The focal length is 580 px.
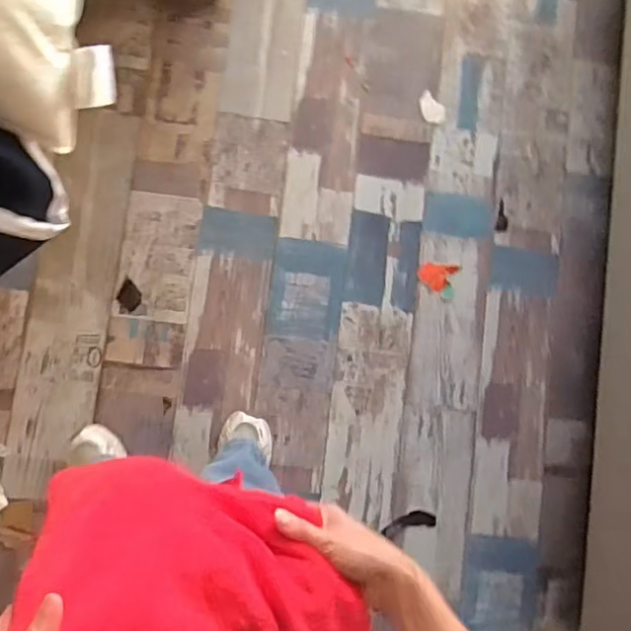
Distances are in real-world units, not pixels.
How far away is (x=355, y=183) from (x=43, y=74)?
2.829 feet

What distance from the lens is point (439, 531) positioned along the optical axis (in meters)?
1.321

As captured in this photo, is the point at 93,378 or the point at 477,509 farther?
the point at 477,509

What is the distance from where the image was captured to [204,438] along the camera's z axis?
1.234m

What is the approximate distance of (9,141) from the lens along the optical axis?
19.05 inches

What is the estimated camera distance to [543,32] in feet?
4.207

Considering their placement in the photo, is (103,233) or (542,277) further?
(542,277)

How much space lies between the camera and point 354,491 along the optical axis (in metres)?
1.291

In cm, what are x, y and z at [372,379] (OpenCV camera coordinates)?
(12.0, 13.2, 129.3)

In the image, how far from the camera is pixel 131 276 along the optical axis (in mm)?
1197

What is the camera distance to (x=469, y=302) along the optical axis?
4.296ft

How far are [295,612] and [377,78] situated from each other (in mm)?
1071

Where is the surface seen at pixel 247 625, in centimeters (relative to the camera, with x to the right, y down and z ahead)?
(-5.7, 24.9, 50.4)

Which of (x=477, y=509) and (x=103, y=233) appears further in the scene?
(x=477, y=509)

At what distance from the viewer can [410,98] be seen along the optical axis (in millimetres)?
1260

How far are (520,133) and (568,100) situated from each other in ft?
0.415

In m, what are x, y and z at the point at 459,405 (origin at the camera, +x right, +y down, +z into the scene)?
(0.308, 0.187, 1.318)

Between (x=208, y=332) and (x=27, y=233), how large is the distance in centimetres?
72.5

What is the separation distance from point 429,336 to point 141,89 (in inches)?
32.11

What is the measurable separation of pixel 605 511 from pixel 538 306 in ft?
1.377

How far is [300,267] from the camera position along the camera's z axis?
1253 mm
